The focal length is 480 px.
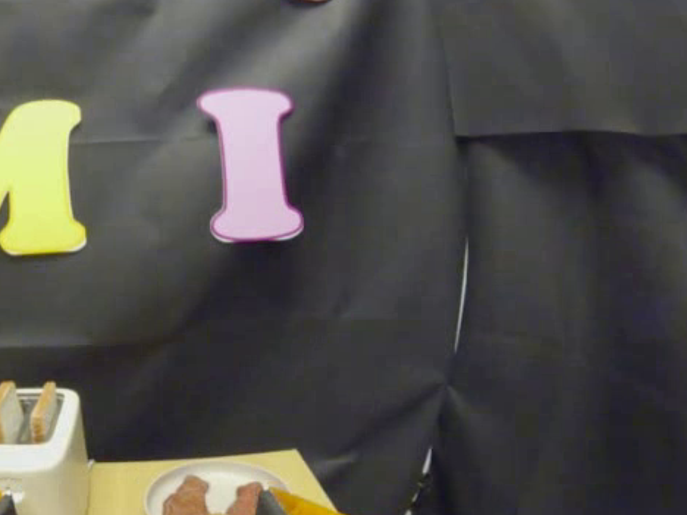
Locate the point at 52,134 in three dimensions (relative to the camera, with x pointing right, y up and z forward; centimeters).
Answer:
(-47.3, 26.1, 68.4)

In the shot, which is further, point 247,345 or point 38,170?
point 247,345

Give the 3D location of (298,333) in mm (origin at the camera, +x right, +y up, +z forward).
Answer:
(-83, -161, 886)

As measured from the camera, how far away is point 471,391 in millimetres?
967

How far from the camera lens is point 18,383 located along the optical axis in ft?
2.10

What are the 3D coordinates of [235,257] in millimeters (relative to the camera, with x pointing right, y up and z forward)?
(-191, 0, 826)

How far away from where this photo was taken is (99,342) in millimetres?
713

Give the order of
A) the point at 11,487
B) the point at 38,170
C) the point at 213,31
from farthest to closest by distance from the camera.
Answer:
the point at 213,31 > the point at 38,170 > the point at 11,487

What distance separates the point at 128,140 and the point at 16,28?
343 mm

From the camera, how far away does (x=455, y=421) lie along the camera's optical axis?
98.7 centimetres

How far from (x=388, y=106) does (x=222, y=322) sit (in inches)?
23.88

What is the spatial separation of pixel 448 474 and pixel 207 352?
0.64m

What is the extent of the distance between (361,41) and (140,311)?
78.8 centimetres

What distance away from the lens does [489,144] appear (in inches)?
37.45

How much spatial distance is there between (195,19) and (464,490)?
1.21 metres

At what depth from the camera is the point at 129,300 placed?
0.74m

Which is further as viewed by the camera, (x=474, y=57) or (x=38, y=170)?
(x=474, y=57)

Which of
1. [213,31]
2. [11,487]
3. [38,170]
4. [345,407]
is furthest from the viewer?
[345,407]

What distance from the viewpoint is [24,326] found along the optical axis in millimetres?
652

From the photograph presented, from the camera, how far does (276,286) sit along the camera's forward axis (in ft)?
2.83

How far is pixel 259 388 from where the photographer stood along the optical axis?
857 millimetres

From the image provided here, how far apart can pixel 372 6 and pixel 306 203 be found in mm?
575

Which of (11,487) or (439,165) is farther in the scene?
(439,165)
